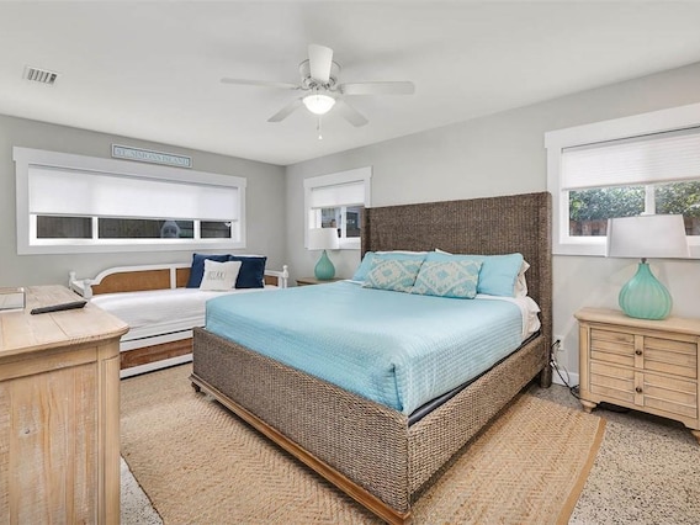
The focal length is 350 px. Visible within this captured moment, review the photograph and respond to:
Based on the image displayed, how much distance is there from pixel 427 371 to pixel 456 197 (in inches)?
98.3

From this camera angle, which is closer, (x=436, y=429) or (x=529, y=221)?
(x=436, y=429)

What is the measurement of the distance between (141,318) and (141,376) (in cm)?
53

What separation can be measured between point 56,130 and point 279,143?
230 centimetres

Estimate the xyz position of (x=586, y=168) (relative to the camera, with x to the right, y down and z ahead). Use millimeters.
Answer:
(1931, -775, 3012)

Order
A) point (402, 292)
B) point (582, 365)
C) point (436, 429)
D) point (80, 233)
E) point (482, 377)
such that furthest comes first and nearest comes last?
point (80, 233)
point (402, 292)
point (582, 365)
point (482, 377)
point (436, 429)

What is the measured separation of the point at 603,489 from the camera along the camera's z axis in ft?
5.91

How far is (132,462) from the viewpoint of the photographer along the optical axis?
1920 mm

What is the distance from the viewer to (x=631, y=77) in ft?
8.91

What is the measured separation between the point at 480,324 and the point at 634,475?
1048 millimetres

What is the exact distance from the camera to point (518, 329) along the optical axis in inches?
103

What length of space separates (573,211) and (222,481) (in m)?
3.31

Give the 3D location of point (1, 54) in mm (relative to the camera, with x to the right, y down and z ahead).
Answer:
(-2241, -1335, 2175)

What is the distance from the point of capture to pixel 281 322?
2.10m

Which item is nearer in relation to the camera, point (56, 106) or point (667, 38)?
point (667, 38)

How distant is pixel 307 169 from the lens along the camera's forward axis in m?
5.28

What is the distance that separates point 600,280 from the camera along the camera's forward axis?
2.92 meters

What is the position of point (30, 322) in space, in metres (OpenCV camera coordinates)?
(-1.22, 0.23, 1.29)

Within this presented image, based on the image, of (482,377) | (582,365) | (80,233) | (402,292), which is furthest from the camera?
(80,233)

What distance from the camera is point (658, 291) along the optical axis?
2.44m

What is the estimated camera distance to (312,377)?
1.82 meters

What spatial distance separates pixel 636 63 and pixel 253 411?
345cm

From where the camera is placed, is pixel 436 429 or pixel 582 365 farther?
pixel 582 365
